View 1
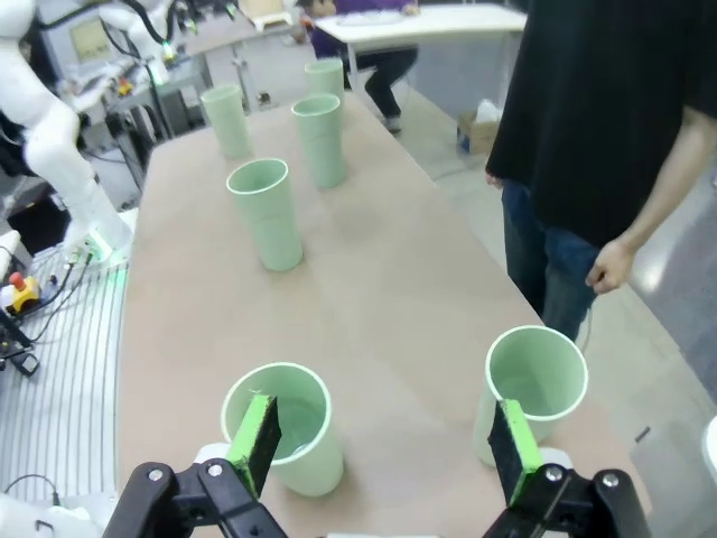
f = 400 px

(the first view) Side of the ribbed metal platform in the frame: left.
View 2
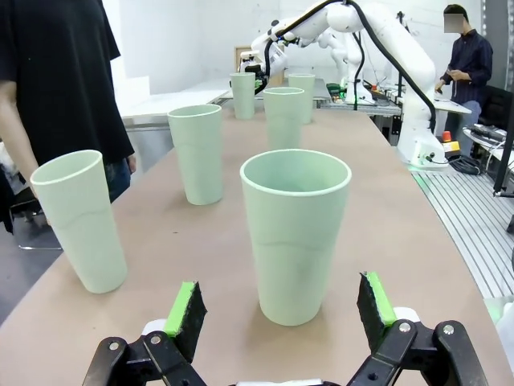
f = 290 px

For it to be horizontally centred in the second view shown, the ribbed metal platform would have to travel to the left.
